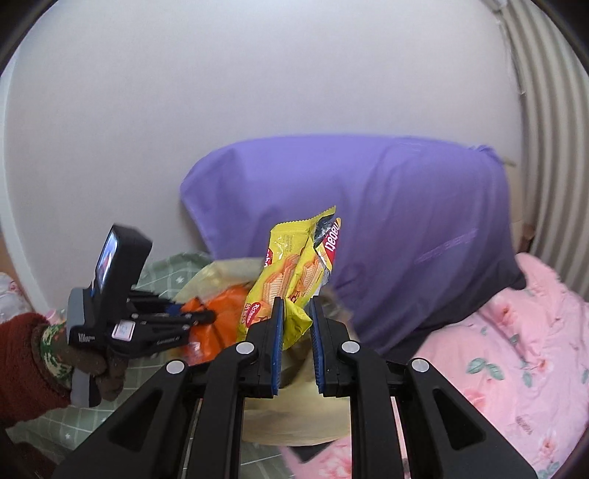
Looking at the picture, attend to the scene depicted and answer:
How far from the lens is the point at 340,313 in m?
0.220

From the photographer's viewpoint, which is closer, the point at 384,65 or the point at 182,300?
the point at 182,300

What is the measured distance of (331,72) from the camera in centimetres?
41.0

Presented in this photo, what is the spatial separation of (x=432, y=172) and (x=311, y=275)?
0.503 m

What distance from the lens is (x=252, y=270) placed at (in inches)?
11.45

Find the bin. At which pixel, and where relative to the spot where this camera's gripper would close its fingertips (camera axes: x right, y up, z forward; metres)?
(294, 420), offset (-0.001, -0.123, 0.038)

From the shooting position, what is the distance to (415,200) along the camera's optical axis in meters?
0.442

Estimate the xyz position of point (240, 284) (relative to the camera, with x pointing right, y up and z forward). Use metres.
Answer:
(-0.069, -0.047, 0.288)

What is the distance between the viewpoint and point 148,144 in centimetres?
36.3

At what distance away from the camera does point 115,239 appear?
15.2 cm

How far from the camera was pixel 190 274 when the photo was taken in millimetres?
455

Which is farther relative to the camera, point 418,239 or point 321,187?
point 418,239

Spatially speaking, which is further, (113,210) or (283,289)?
(113,210)

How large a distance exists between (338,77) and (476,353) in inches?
30.41

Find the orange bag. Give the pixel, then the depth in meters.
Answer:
(220, 324), 0.258 meters

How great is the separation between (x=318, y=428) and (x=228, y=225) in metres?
0.343

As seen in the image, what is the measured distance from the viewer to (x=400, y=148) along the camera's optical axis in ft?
1.511

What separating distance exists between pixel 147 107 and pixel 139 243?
37.6 cm

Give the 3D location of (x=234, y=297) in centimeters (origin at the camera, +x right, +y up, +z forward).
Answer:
(-7.5, -6.2, 27.6)

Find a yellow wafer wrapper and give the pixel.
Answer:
[294,273]
